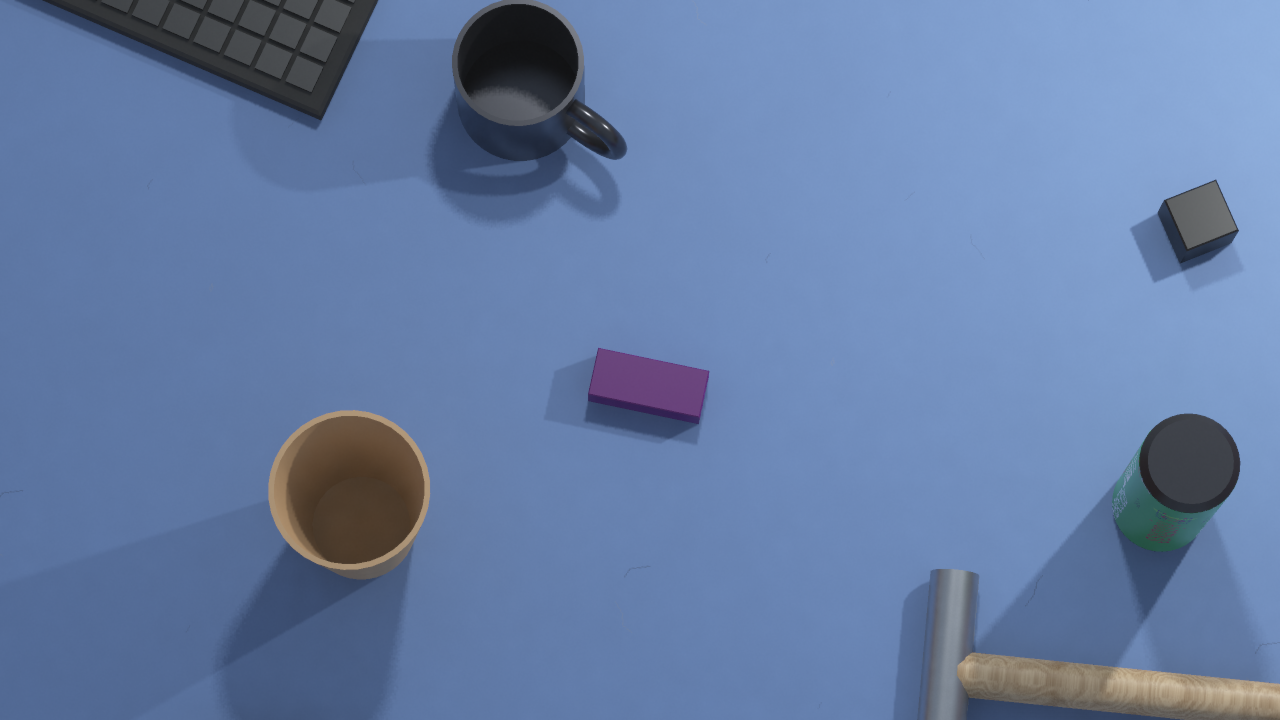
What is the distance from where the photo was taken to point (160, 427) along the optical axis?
7.806 feet

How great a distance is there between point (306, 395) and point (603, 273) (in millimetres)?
179

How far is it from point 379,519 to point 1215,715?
470mm

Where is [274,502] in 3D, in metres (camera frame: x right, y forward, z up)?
(-0.192, 2.255, -0.075)

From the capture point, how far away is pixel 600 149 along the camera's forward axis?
238.5 centimetres

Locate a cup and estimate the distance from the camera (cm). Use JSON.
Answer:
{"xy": [350, 493], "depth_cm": 236.8}

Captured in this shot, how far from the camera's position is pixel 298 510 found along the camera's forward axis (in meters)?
2.324

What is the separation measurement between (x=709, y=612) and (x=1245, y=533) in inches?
11.80

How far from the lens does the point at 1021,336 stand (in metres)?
2.393

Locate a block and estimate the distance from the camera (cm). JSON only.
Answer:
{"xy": [1197, 221], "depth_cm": 237.4}

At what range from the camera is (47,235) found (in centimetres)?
240.1

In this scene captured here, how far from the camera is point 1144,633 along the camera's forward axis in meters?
2.359

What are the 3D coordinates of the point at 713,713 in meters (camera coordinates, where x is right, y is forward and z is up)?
(0.040, 2.349, -0.194)

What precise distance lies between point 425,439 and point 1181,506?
427 mm

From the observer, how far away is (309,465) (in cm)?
231.2

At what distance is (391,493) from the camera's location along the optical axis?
7.771 ft
